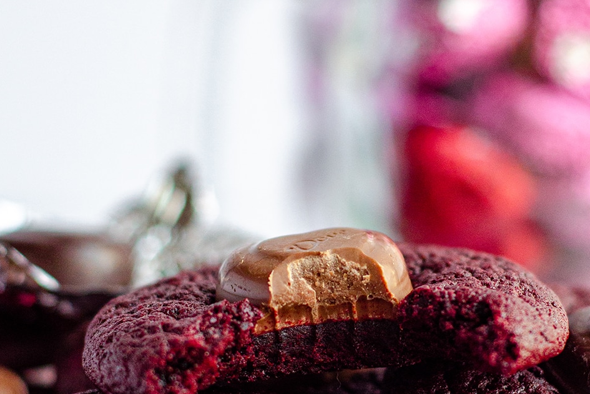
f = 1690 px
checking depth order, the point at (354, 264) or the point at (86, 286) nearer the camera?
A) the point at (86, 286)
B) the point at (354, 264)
B
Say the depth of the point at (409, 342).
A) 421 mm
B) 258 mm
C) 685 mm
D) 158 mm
B
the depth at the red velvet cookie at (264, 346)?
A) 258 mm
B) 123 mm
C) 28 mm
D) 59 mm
A
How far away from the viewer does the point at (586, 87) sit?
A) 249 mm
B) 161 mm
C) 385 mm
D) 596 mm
C
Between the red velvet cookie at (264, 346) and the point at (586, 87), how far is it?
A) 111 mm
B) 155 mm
B
